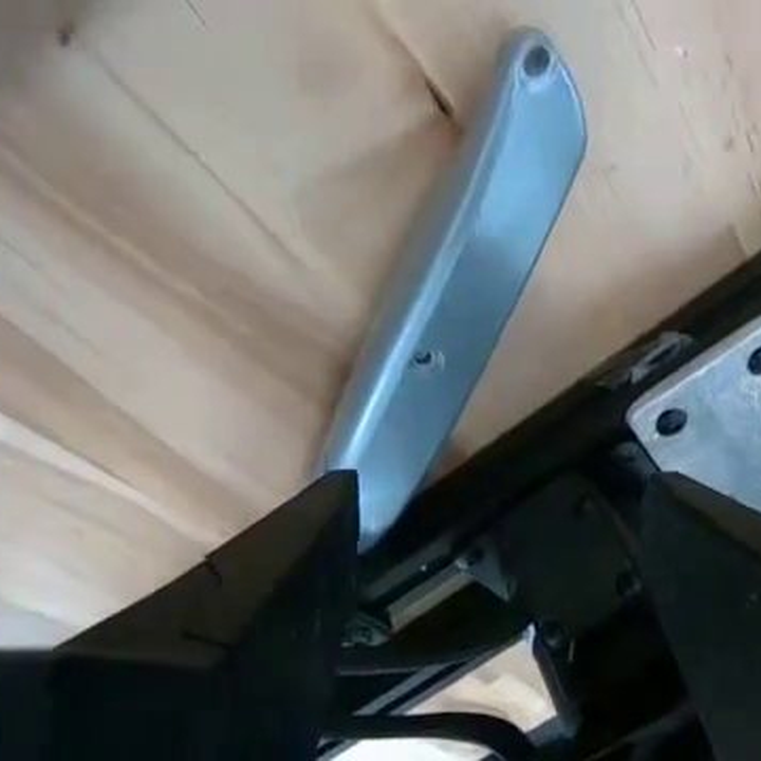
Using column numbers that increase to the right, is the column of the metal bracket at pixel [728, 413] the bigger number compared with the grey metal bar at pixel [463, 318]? yes
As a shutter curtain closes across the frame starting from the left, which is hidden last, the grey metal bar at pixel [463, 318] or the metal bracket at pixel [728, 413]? the metal bracket
